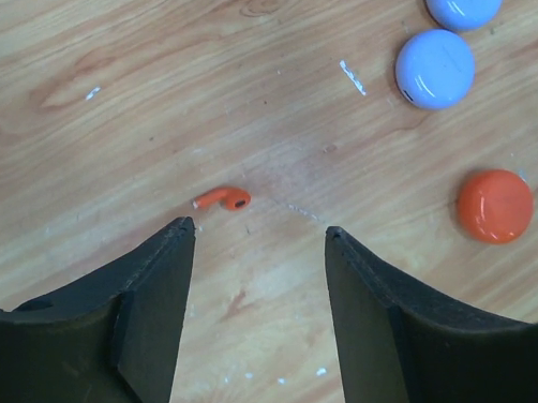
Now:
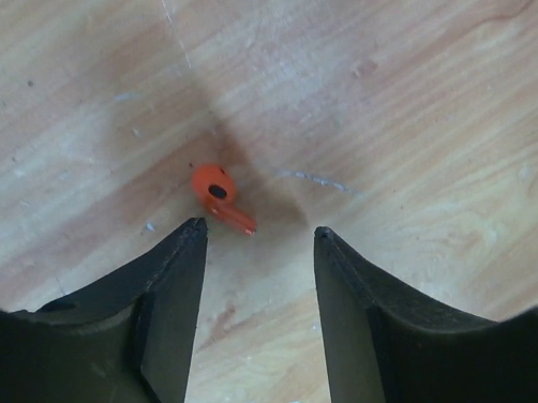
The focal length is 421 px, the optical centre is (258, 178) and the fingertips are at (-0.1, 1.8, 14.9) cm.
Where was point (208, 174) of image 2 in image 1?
[238, 198]
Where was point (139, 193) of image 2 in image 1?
[197, 206]
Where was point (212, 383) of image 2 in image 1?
[224, 351]
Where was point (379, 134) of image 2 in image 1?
[339, 187]
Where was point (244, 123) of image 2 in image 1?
[261, 172]
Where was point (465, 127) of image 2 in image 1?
[391, 188]
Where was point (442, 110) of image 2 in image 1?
[376, 177]
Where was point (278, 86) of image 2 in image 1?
[281, 153]
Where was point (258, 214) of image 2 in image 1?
[266, 228]
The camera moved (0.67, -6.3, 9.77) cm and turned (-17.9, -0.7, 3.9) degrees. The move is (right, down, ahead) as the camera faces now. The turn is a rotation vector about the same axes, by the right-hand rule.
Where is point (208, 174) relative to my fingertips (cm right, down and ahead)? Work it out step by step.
In image 1: (238, 198)
Lens distortion: small
With the camera's turn undone = (238, 198) rotated by (17.9, 0.7, -3.9) degrees = (239, 65)
Disparity in y = 65 − 174 = -109 px
Pixels from centre = 65 − 178 = -113 px
Depth = (focal length × move down − pixels from centre × move ahead) ÷ disparity = (421 × (-6.3) − (-113) × 9.77) ÷ (-109) = (-2652.3 − (-1104.01)) ÷ (-109) = -1548.29 ÷ (-109) = 14.2 cm
Right of the camera = (x − centre x) × depth ÷ focal length = (208 − 258) × 14.2 ÷ 421 = -1.7 cm
Down from the camera = (y − centre y) × depth ÷ focal length = (174 − 178) × 14.2 ÷ 421 = -0.1 cm
Offset = (right, down, depth) − fingertips = (-1.7, -0.1, 14.2) − (-0.1, 1.8, 14.9) = (-1.6, -1.9, -0.7) cm
Between the fingers? no
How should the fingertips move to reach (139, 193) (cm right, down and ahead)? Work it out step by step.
In image 1: (197, 206)
Lens distortion: small
With the camera's turn undone = (197, 206) rotated by (17.9, 0.7, -3.9) degrees = (198, 77)
Disparity in y = 77 − 193 = -116 px
Pixels from centre = 77 − 178 = -101 px
Depth = (focal length × move down − pixels from centre × move ahead) ÷ disparity = (421 × (-6.3) − (-101) × 9.77) ÷ (-116) = (-2652.3 − (-986.77)) ÷ (-116) = -1665.53 ÷ (-116) = 14.4 cm
Right of the camera = (x − centre x) × depth ÷ focal length = (139 − 258) × 14.4 ÷ 421 = -4.1 cm
Down from the camera = (y − centre y) × depth ÷ focal length = (193 − 178) × 14.4 ÷ 421 = 0.5 cm
Offset = (right, down, depth) − fingertips = (-4.1, 0.5, 14.4) − (-0.1, 1.8, 14.9) = (-4.0, -1.3, -0.5) cm
Between the fingers? maybe
